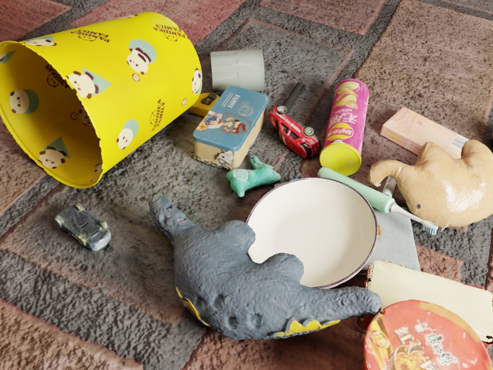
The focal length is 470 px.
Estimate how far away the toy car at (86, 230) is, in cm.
67.7
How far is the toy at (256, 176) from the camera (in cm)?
78.8
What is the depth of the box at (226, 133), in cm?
85.0
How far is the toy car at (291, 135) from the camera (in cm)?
85.4
